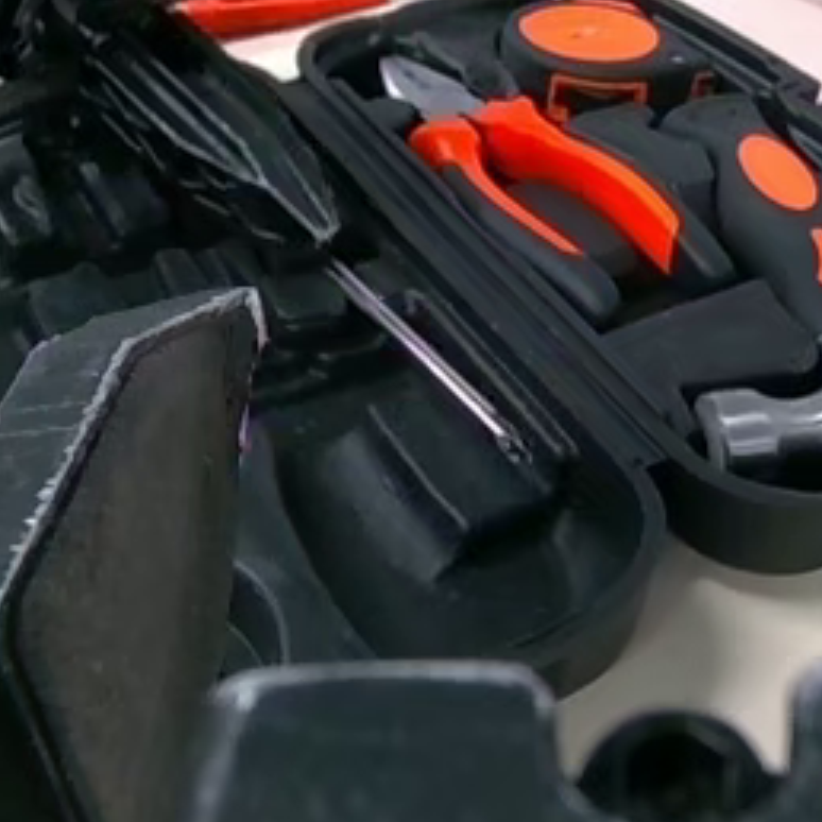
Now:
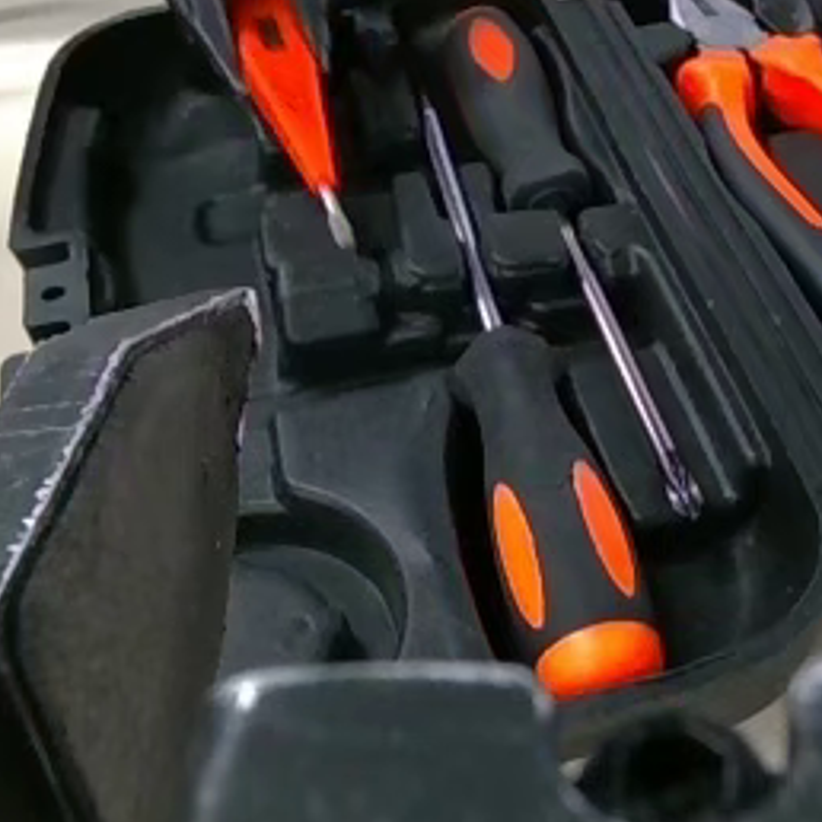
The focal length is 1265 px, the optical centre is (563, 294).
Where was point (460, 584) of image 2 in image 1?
[322, 596]
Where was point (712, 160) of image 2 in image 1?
[463, 208]
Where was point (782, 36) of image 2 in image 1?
[495, 101]
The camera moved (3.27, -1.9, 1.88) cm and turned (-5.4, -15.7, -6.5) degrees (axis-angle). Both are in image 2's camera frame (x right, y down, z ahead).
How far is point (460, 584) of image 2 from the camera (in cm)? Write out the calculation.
Same point in image 1: (322, 596)
Lens distortion: small
With the camera's turn undone = (322, 596) rotated by (5.4, 15.7, 6.5) degrees = (648, 459)
Shift in x = 648 - 460 = 188 px
Pixels from centre = 648 - 563 = 85 px
Depth = (focal length * move right - pixels from centre * move ahead) / shift = (1265 * 3.27 - 85 * 1.88) / 188 = (4136.55 - 159.8) / 188 = 3976.75 / 188 = 21.2 cm
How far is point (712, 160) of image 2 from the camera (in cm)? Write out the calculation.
Same point in image 1: (463, 208)
Lens distortion: small
With the camera's turn undone = (463, 208) rotated by (5.4, 15.7, 6.5) degrees = (831, 93)
Shift in x = 831 - 712 = 119 px
Pixels from centre = 831 - 563 = 268 px
Depth = (focal length * move right - pixels from centre * move ahead) / shift = (1265 * 3.27 - 268 * 1.88) / 119 = (4136.55 - 503.84) / 119 = 3632.71 / 119 = 30.5 cm
